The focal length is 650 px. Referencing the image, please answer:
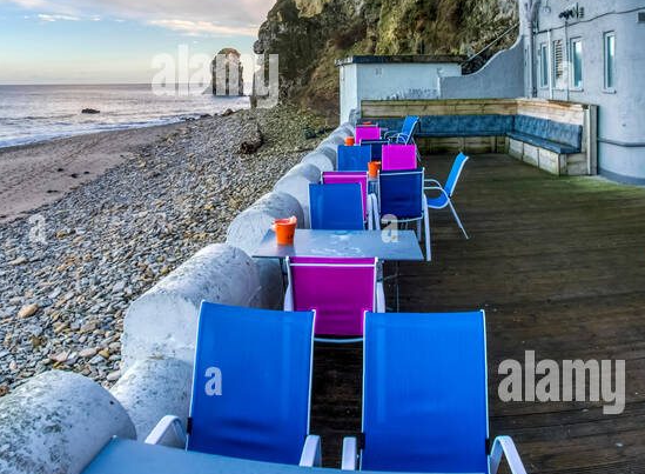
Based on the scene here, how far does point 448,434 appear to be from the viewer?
3063 millimetres

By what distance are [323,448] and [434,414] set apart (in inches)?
44.4

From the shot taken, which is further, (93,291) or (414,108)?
(414,108)

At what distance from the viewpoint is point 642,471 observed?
3.94 metres

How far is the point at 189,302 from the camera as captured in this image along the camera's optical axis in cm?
386

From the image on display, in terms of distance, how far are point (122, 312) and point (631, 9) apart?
32.5 ft

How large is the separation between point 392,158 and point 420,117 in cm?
763

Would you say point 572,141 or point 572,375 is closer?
point 572,375

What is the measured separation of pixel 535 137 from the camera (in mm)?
15488

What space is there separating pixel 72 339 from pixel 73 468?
498cm

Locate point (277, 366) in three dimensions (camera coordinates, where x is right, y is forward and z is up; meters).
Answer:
(-0.23, 3.13, -0.57)

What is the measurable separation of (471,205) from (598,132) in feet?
13.5

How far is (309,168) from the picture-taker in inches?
348

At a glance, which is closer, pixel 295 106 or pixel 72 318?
pixel 72 318

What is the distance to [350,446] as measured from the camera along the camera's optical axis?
3010 millimetres

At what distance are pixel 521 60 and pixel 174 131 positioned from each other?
2907 cm

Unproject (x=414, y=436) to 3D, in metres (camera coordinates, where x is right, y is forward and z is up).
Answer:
(0.36, 3.08, -0.83)

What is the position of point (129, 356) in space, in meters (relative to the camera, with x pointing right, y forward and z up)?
(-1.23, 4.07, -0.73)

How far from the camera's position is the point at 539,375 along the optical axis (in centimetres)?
497

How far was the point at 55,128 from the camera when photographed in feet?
156

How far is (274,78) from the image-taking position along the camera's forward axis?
51561mm

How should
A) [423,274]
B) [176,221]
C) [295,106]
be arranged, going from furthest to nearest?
[295,106] → [176,221] → [423,274]

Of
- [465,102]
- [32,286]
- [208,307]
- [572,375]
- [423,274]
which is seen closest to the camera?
[208,307]
